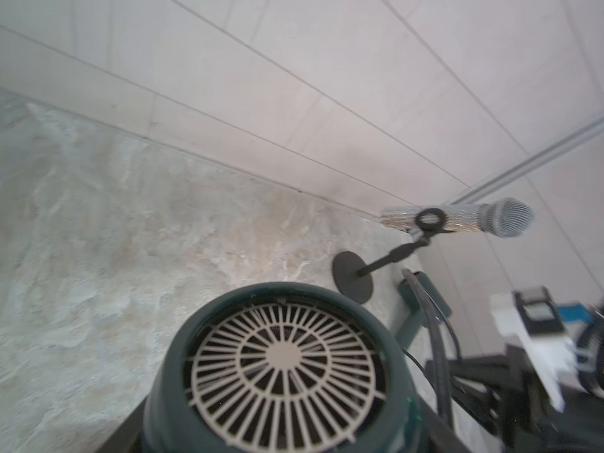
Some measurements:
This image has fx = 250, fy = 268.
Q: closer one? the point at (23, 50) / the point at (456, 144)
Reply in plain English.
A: The point at (23, 50) is in front.
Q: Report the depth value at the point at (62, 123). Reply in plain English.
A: 13.3 inches.
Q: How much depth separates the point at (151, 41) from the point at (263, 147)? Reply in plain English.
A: My estimate is 6.7 inches.
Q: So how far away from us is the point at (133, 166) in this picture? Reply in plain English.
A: The point at (133, 166) sits about 14.6 inches away.
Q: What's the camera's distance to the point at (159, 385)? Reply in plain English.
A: Roughly 2.3 inches.
